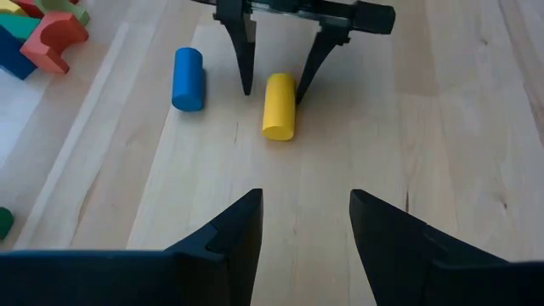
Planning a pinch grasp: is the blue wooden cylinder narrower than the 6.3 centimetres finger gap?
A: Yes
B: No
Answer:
A: Yes
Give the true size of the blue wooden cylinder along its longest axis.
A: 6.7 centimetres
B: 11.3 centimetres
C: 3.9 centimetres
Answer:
A: 6.7 centimetres
